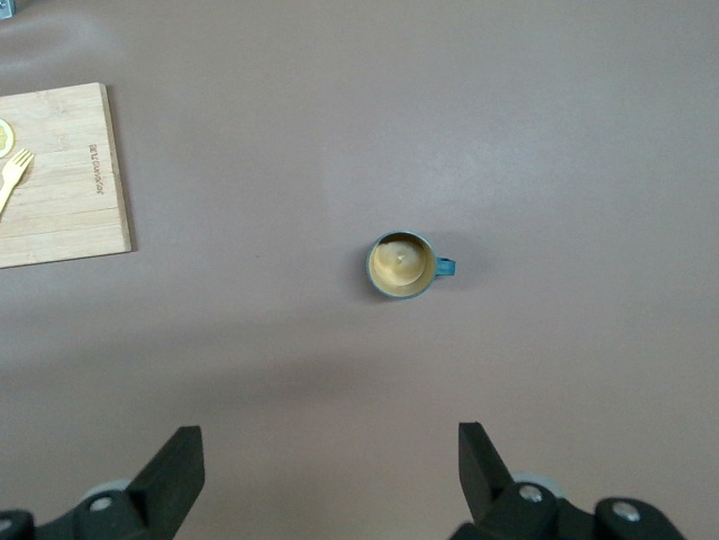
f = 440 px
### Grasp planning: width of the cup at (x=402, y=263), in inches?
3.7 in

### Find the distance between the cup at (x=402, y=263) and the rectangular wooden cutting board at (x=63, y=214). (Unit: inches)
19.4 in

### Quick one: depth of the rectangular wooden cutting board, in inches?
24.4 in

